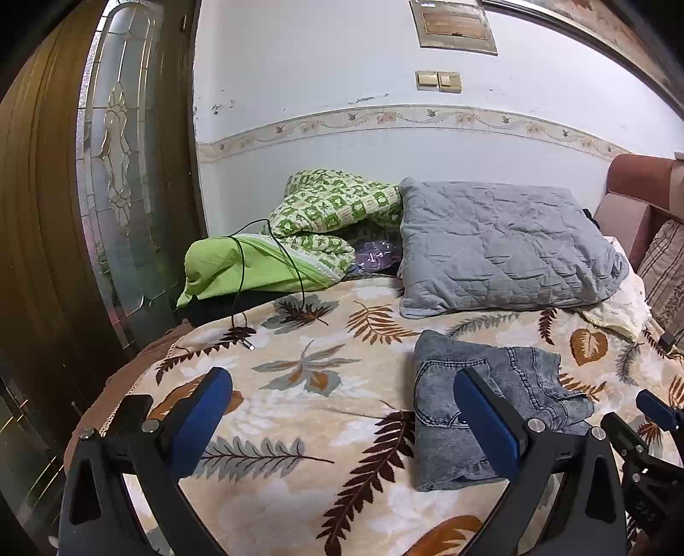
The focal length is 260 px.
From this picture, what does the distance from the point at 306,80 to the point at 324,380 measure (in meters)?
1.065

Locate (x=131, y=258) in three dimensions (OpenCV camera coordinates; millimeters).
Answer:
(-732, -129, 697)

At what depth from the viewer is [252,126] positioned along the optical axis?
905 millimetres

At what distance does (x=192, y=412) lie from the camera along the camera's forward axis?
0.075m

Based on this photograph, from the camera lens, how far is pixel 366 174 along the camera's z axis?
0.905 metres

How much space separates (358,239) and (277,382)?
53.9cm

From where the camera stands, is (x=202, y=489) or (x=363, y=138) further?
(x=363, y=138)

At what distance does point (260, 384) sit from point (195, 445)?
0.332 m

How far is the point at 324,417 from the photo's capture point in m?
0.315

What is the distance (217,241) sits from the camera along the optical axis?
558mm

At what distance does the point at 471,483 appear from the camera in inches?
7.62

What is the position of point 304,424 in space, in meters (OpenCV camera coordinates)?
(-0.047, 0.165, 0.306)

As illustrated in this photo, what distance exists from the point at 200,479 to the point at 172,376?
220 millimetres

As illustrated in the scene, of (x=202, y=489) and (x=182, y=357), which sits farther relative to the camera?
(x=182, y=357)

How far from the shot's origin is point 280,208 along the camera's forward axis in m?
0.659

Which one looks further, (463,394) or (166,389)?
(166,389)

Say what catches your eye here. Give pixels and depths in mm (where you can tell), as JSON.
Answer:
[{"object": "blanket", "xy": [299, 406], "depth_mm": 334}, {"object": "black cable", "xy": [243, 264]}, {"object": "glass door", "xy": [115, 170]}]

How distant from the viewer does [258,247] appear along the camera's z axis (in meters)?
0.566
